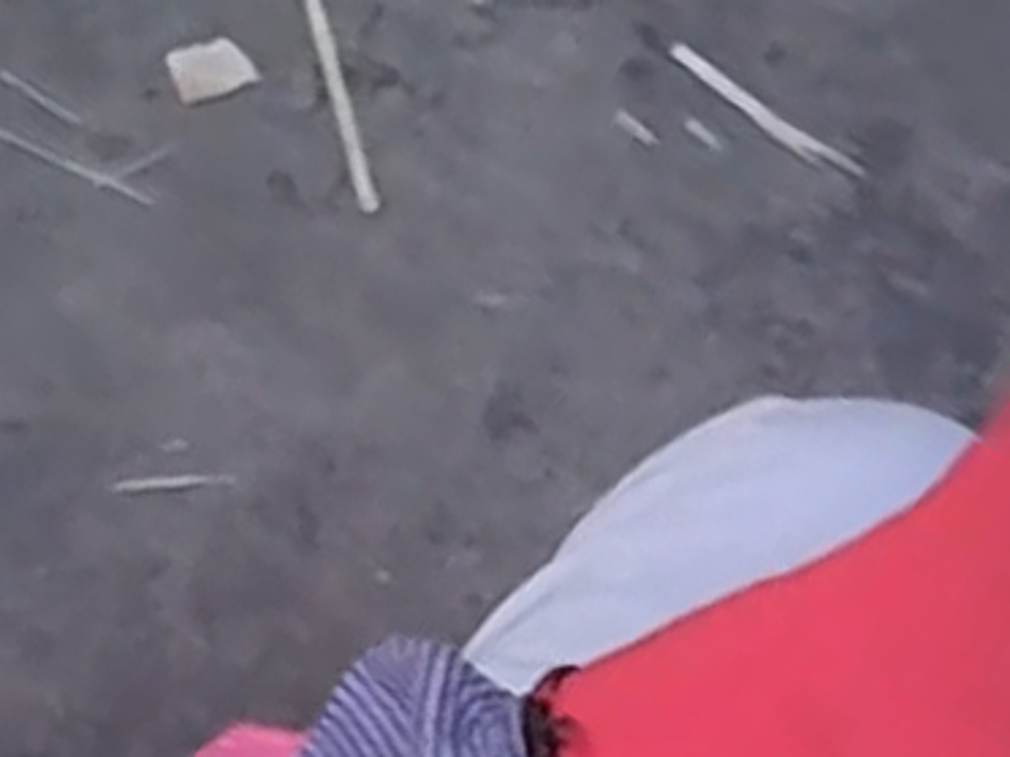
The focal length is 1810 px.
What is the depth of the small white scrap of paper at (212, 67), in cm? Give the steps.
Opposite edges: (171, 85), (253, 62)
Physical size: about 4.9 cm
Size in the image = sqrt((253 - 171)^2 + (85 - 62)^2) = 85 px
Distance from the camera = focal length * physical size / size in the image = 1810 * 4.9 / 85 = 104.3 cm
